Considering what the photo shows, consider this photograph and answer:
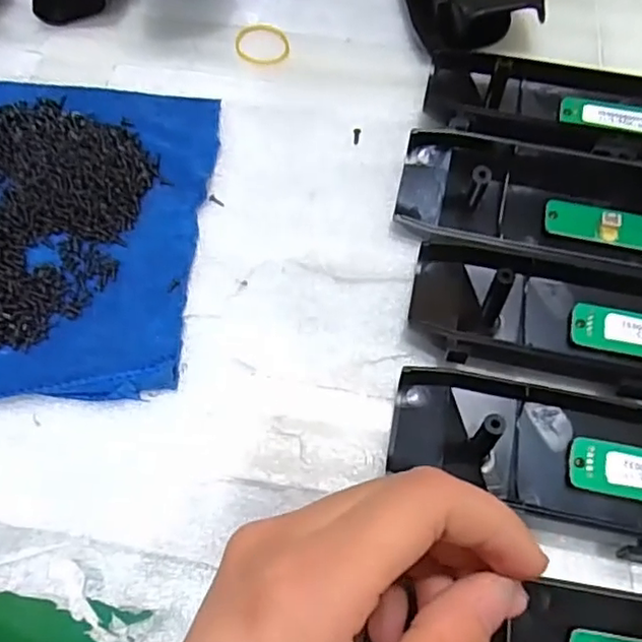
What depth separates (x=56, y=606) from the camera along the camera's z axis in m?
0.23

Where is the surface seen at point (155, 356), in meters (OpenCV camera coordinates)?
(-0.069, 0.015, 0.264)

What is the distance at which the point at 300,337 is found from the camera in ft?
0.89

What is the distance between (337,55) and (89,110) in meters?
0.14

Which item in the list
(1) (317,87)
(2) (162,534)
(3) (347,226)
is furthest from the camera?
(1) (317,87)

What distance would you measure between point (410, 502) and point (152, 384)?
140mm

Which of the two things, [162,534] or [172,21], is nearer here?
[162,534]

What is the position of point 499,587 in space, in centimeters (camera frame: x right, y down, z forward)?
(4.9, 7.3, 17.2)

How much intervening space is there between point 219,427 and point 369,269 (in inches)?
3.85

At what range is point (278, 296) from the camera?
283 millimetres

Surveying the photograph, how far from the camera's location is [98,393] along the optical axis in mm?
255

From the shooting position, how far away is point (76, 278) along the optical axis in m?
0.28

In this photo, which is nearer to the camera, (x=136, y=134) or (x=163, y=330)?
(x=163, y=330)

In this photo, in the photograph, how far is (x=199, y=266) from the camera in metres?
0.29

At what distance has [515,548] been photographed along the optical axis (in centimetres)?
16.7

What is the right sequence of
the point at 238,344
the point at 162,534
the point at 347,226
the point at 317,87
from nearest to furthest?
the point at 162,534
the point at 238,344
the point at 347,226
the point at 317,87

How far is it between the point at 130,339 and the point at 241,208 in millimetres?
83

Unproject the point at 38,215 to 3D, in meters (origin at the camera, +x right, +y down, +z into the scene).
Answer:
(-0.129, -0.048, 0.287)

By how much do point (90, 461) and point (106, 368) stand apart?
0.04 m

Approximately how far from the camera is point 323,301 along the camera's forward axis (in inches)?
11.08

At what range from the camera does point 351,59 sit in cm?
34.8

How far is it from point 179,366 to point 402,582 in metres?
0.13

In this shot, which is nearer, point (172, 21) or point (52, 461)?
point (52, 461)
